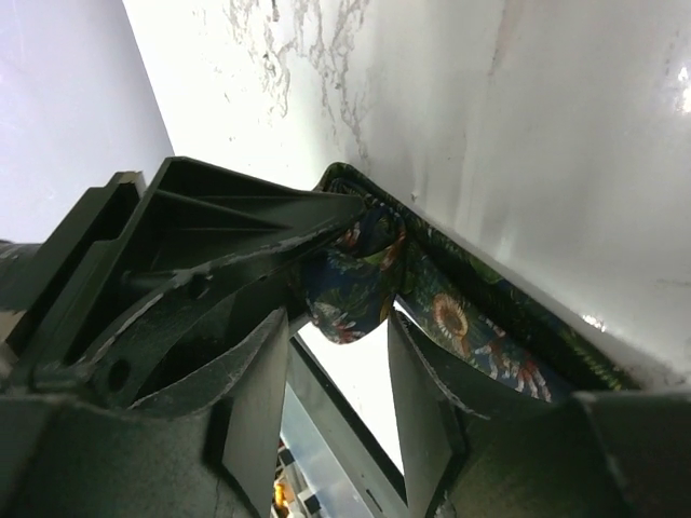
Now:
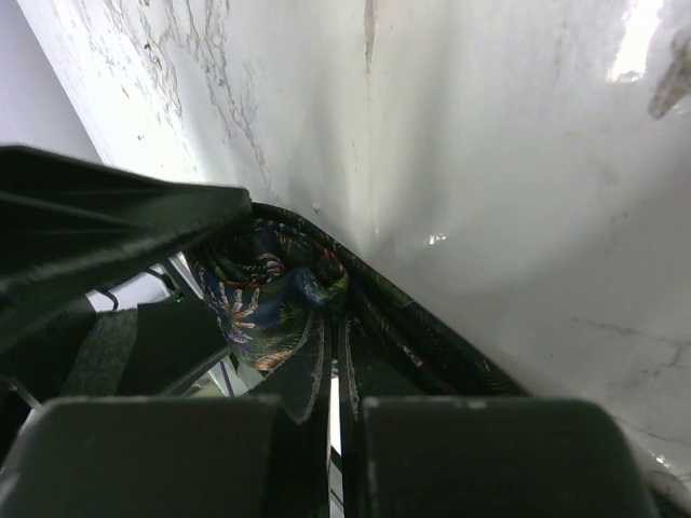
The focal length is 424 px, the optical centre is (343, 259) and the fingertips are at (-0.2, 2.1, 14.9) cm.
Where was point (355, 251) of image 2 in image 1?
[451, 236]
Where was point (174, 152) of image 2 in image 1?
[267, 151]
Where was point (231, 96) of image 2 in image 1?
[345, 98]
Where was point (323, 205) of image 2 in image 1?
[422, 193]
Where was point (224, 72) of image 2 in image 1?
[342, 77]
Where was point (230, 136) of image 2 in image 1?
[335, 133]
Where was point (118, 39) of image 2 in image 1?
[234, 50]
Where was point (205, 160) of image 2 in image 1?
[302, 157]
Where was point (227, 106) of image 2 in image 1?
[338, 106]
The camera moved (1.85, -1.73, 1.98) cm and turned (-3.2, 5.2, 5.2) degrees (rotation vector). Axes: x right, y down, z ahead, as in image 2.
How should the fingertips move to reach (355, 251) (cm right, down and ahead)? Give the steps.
In image 1: (451, 236)
Lens distortion: small
With the camera's turn undone = (451, 236) rotated by (3.2, -5.2, -5.2) degrees = (408, 205)
Parallax in x = 408 - 355 = 53 px
Pixels from centre = 408 - 343 = 65 px
Depth = (focal length * move right - pixels from centre * move ahead) / parallax = (424 * 1.85 - 65 * 1.98) / 53 = (784.4 - 128.7) / 53 = 655.7 / 53 = 12.4 cm
Right of the camera = (x - centre x) * depth / focal length = (355 - 343) * 12.4 / 424 = 0.4 cm
Down from the camera = (y - centre y) * depth / focal length = (251 - 259) * 12.4 / 424 = -0.2 cm
From the fingertips = (right, down, depth) - fingertips = (0.4, -0.2, 12.4) - (-0.2, 2.1, 14.9) = (0.6, -2.3, -2.5) cm
Between the fingers? no
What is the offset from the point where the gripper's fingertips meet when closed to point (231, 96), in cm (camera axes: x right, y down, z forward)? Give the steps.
In image 1: (345, 98)
Lens distortion: small
With the camera's turn undone = (345, 98) rotated by (3.2, -5.2, -5.2) degrees = (290, 72)
Parallax in x = 290 - 231 = 59 px
Pixels from centre = 290 - 343 = -53 px
Depth = (focal length * move right - pixels from centre * move ahead) / parallax = (424 * 1.85 - (-53) * 1.98) / 59 = (784.4 - (-104.94)) / 59 = 889.34 / 59 = 15.1 cm
Right of the camera = (x - centre x) * depth / focal length = (231 - 343) * 15.1 / 424 = -4.0 cm
Down from the camera = (y - centre y) * depth / focal length = (96 - 259) * 15.1 / 424 = -5.8 cm
From the fingertips = (right, down, depth) - fingertips = (-4.0, -5.8, 15.1) - (-0.2, 2.1, 14.9) = (-3.8, -7.9, 0.2) cm
Between the fingers? no
